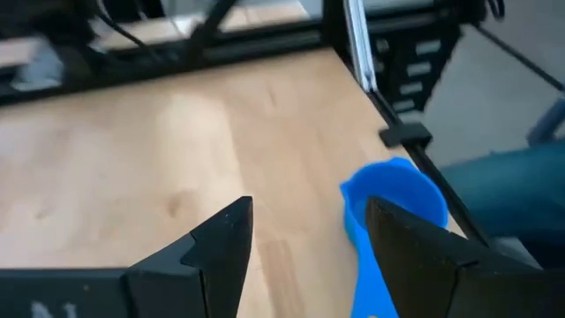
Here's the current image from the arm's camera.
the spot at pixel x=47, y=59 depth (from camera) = 15.7 inches
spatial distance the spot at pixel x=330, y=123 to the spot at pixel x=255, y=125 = 3.6 inches
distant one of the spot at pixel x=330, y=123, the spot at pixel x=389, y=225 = The spot at pixel x=330, y=123
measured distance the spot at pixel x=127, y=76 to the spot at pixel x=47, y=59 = 4.8 inches
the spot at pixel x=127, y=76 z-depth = 15.3 inches
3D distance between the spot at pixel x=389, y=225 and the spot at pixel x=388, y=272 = 0.6 inches
